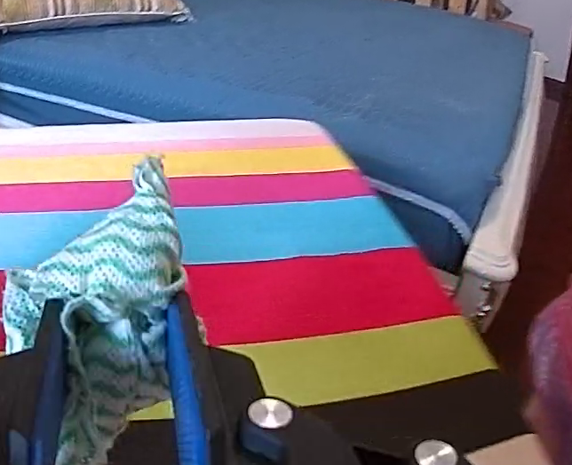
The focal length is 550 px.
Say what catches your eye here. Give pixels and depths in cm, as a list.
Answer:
- blue cover [255,55]: 118.8 cm
- crumpled green-and-white cloth [113,296]: 11.3 cm

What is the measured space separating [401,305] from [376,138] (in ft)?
1.940

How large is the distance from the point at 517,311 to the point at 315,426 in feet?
5.430

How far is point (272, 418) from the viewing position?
0.085 m

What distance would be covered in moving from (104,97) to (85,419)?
3.405 feet

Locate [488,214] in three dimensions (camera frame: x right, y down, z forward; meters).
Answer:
(0.345, -0.023, 0.875)

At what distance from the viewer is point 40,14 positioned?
1223 mm

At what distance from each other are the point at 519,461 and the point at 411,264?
0.506 feet

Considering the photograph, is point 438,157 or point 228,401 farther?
point 438,157

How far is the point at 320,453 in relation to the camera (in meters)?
0.079

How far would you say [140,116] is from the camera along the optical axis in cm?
101.9

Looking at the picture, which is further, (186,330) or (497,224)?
(497,224)

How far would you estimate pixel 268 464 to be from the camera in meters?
0.080

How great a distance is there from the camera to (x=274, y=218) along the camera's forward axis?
0.380 m

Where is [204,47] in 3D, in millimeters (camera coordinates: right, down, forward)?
(-178, -430, 1218)

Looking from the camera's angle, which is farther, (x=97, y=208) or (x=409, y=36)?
(x=409, y=36)

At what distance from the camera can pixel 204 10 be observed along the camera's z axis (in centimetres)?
162.9

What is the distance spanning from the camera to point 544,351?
1.024 ft
